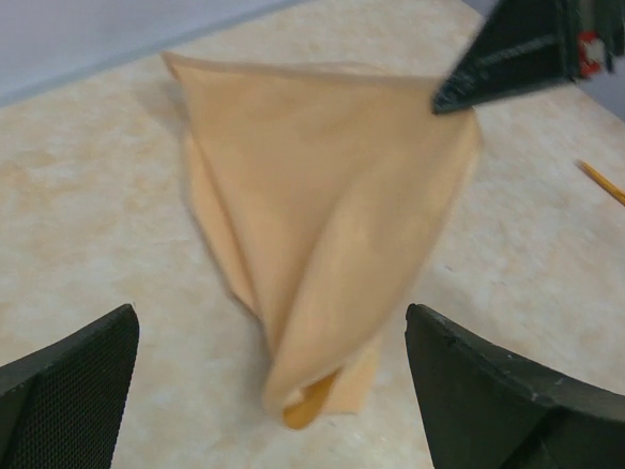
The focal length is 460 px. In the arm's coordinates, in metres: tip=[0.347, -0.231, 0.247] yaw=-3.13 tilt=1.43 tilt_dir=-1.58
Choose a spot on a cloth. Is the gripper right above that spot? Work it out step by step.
Cloth: at (300, 227)
Where the gripper would land: (230, 444)
Gap right in the picture ≈ 0.047 m
Gap up in the picture ≈ 0.163 m
Picture right, in the arm's axes = (cos(yaw), sin(yaw)) = (cos(-3.13), sin(-3.13)) = (-1.000, -0.012)
Picture up, in the arm's axes = (-sin(yaw), cos(yaw)) = (0.012, -1.000)
Move = gap right × picture right + gap up × picture up = 0.047 × (-1.000, -0.012) + 0.163 × (0.012, -1.000) = (-0.045, -0.164) m
New position = tip + move = (0.347, -0.231) + (-0.045, -0.164) = (0.302, -0.395) m
Length of the move = √((-0.045)² + (-0.164)²) = 0.170 m
Lined up (within 0.02 m)? 0.170 ≥ 0.02, so no
